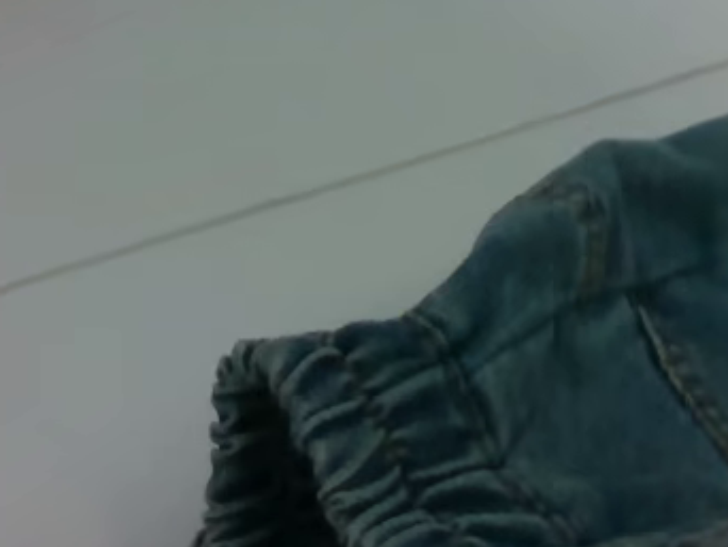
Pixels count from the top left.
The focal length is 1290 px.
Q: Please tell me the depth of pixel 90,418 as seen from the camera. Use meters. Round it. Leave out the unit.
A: 0.33
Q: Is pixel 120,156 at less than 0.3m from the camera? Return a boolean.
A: false
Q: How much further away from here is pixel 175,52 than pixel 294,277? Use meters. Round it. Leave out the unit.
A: 0.15
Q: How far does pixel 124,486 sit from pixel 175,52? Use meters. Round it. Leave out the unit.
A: 0.27
